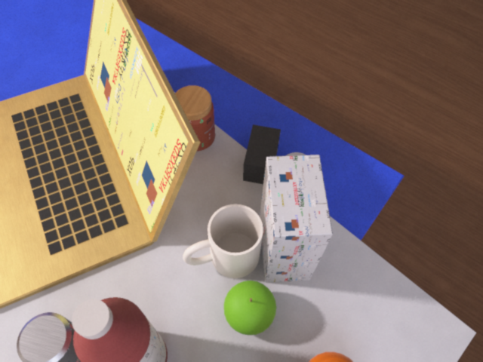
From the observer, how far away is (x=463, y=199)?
63.29 inches

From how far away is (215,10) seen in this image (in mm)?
2084

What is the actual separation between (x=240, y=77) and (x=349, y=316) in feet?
4.73

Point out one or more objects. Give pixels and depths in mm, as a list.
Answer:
- box (293, 217): 475 mm
- block (259, 151): 651 mm

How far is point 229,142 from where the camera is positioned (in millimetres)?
718

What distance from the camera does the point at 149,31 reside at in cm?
84.4

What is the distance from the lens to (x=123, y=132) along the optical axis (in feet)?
2.12

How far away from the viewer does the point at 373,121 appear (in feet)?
5.82

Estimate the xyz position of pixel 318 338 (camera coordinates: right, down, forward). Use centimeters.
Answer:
(9.8, 20.2, 57.0)

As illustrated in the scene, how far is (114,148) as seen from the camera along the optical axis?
693 mm

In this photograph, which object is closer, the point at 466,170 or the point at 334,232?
the point at 334,232

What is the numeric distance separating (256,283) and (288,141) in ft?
0.87

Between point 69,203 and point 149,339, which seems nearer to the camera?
point 149,339

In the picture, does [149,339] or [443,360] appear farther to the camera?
[443,360]

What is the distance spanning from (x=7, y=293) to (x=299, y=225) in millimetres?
396

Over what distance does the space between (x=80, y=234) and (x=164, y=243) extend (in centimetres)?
11.7

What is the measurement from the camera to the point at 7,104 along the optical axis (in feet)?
2.41

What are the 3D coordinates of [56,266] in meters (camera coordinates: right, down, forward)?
(-0.248, 0.115, 0.600)
